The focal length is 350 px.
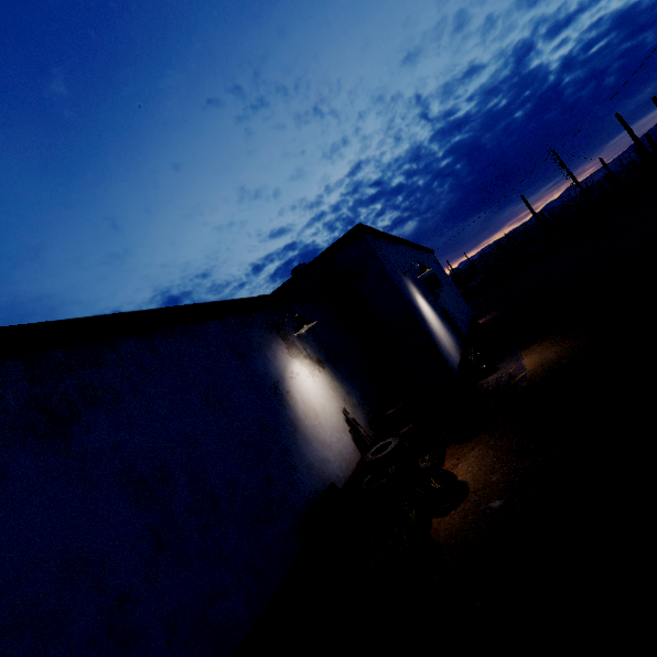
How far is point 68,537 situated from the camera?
2637 mm

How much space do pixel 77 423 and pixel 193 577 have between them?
1.72 meters

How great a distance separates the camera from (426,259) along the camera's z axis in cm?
1606

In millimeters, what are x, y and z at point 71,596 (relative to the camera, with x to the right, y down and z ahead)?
(-1822, 1902, 2479)

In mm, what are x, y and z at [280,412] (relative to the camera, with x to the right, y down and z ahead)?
(-711, 1260, 5260)

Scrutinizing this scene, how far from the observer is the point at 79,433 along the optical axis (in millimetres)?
3057

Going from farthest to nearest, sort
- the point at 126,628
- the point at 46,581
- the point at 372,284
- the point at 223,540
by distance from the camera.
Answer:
the point at 372,284, the point at 223,540, the point at 126,628, the point at 46,581

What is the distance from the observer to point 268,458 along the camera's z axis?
4.61m

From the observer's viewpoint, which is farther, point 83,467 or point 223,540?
point 223,540

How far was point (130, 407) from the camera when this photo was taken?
3532 millimetres

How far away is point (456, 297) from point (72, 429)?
17.5 metres

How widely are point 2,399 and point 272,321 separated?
4.04 meters

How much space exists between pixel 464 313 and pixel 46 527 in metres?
16.6

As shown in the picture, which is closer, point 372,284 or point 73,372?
point 73,372

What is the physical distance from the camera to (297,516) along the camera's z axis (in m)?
4.46

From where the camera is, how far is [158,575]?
295cm

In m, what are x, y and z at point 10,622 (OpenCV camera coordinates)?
(-2.01, 1.85, 2.20)

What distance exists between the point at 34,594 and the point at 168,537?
982mm

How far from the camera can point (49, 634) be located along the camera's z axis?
2304mm

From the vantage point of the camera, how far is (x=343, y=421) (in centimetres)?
649

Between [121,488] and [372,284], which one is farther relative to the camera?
[372,284]

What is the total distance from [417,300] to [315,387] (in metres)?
4.41

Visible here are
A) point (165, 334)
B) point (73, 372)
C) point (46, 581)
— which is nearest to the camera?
point (46, 581)
